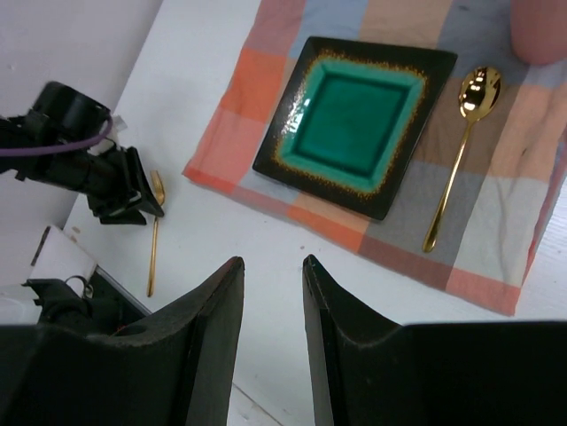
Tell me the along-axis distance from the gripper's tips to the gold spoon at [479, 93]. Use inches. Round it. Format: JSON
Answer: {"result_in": 10}
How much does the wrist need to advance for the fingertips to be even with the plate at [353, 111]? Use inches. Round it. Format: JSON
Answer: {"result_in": 12}
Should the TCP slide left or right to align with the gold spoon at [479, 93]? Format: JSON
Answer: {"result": "right"}
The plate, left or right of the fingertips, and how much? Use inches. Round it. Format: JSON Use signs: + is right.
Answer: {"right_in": 4}
